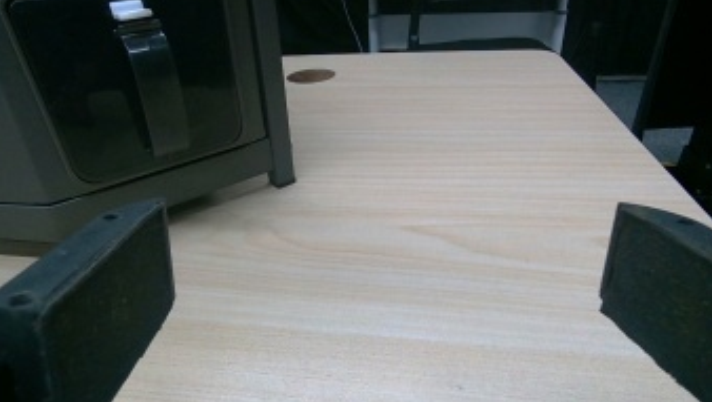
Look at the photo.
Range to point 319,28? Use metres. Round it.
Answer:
Roughly 2.16 m.
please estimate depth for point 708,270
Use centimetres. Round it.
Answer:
It's 7 cm away.
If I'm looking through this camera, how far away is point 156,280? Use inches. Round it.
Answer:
Point 156,280 sits about 3 in away.
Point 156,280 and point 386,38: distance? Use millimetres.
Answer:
2027 mm or so.
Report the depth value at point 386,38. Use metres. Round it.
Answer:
It's roughly 1.97 m from the lens.
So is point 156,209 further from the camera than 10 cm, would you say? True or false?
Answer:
False
